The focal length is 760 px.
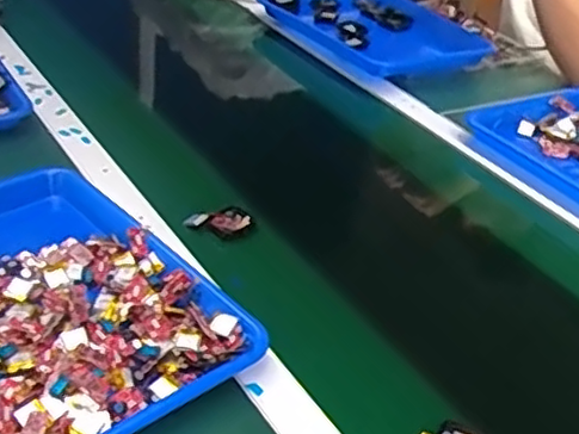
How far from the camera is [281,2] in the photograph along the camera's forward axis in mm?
1163

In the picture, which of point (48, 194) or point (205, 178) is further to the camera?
point (205, 178)

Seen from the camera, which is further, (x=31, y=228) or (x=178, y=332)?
(x=31, y=228)

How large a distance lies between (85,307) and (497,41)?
826 millimetres

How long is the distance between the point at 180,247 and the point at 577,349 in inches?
34.81

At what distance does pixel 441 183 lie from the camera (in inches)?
49.98

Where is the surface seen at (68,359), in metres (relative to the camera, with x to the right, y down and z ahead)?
(-0.162, 0.105, 0.546)

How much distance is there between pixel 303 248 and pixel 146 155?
60.4cm

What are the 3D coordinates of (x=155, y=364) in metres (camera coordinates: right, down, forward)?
(-0.100, 0.111, 0.559)

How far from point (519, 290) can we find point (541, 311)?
2.09 inches

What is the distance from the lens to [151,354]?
564 millimetres

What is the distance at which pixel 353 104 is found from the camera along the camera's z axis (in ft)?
3.734

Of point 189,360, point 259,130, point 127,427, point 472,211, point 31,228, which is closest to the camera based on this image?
point 127,427

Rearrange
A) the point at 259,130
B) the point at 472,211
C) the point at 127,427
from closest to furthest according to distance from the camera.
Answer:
the point at 127,427, the point at 472,211, the point at 259,130

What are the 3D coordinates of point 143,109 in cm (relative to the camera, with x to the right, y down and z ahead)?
(-31.7, -23.3, 164.8)

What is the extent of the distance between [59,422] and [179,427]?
8.3 cm

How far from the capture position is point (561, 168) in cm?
90.0

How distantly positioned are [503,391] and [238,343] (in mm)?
998

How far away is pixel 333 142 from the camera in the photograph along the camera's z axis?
6.133 ft

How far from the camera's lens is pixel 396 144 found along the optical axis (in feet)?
3.959

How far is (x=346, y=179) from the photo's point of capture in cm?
203.6

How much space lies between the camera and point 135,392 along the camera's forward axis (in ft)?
1.775

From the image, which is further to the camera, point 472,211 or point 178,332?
point 472,211
